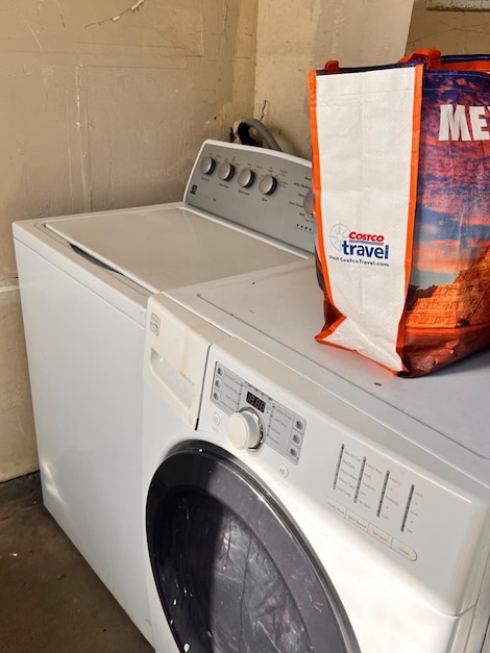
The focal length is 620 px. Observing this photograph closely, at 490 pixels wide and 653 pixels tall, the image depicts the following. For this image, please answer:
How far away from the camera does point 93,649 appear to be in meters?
1.40

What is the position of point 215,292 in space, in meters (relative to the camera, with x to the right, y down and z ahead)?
(-0.05, -0.06, 1.06)

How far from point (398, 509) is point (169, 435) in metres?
0.45

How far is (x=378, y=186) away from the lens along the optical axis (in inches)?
29.3

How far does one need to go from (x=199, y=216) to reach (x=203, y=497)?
35.8 inches

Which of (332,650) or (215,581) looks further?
(215,581)

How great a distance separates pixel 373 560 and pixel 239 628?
370 mm

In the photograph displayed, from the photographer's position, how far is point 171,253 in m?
1.32

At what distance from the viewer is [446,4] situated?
4.14ft

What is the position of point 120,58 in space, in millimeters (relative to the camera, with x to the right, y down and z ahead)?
(-306, -657, 1555)

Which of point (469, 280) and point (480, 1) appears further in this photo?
point (480, 1)

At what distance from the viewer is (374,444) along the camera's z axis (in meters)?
0.66

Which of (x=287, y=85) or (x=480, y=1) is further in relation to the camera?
(x=287, y=85)

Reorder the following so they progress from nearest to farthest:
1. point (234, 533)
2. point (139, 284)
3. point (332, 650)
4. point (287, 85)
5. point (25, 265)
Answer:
point (332, 650)
point (234, 533)
point (139, 284)
point (25, 265)
point (287, 85)

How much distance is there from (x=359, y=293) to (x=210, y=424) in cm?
28

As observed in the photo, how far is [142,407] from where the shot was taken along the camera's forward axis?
110cm

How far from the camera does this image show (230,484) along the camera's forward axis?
0.84 m

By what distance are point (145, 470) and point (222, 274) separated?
1.33 ft

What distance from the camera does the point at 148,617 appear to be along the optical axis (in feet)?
4.25

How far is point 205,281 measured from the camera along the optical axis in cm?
115

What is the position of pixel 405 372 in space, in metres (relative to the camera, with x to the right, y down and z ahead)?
(0.21, 0.06, 0.81)

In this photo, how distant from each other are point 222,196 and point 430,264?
3.08 feet

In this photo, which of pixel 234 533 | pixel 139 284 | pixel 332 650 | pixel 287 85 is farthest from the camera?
pixel 287 85
